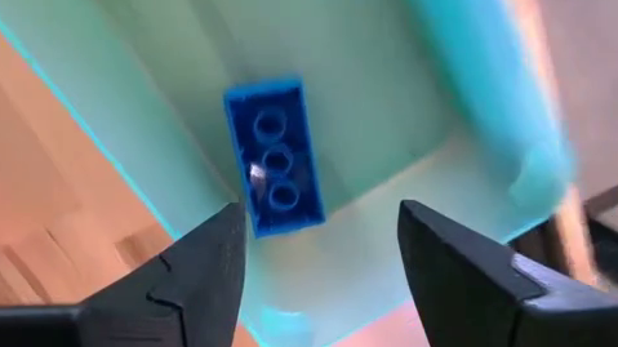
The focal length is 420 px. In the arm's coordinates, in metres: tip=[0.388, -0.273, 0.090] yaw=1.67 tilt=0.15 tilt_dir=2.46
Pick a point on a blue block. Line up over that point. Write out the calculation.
Blue block: at (275, 159)
Where the gripper would land: (295, 147)
Error right in the image ≈ -0.009 m
Error up in the image ≈ -0.006 m
Image right, in the arm's axes = (cos(yaw), sin(yaw)) = (cos(1.67), sin(1.67)) = (-0.099, 0.995)
Image up, in the arm's axes = (-sin(yaw), cos(yaw)) = (-0.995, -0.099)
Move = error right * image right + error up * image up = -0.009 * (-0.099, 0.995) + (-0.006) * (-0.995, -0.099) = (0.007, -0.008) m
Goal = tip + move = (0.388, -0.273) + (0.007, -0.008) = (0.395, -0.281) m
Length of the move = sqrt(0.007^2 + (-0.008)^2) = 0.011 m
Lined up to begin with (within 0.02 m)? 0.011 < 0.02, so yes
